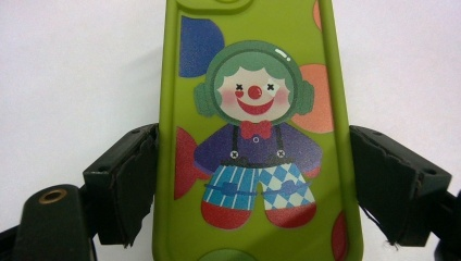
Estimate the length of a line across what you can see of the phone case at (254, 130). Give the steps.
True size ≈ 6.8 cm
Endpoints: (160, 130), (348, 130)
Size in pixels = 348 - 160 = 188 px
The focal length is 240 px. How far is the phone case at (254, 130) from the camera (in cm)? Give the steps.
Distance from the camera = focal length · true size / size in pixels = 240 · 6.8 / 188 = 8.7 cm
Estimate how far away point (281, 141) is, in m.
0.086
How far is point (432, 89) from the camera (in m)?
0.168
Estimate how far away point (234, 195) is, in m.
0.082
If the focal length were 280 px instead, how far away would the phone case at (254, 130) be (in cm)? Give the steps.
Distance from the camera = focal length · true size / size in pixels = 280 · 6.8 / 188 = 10.1 cm
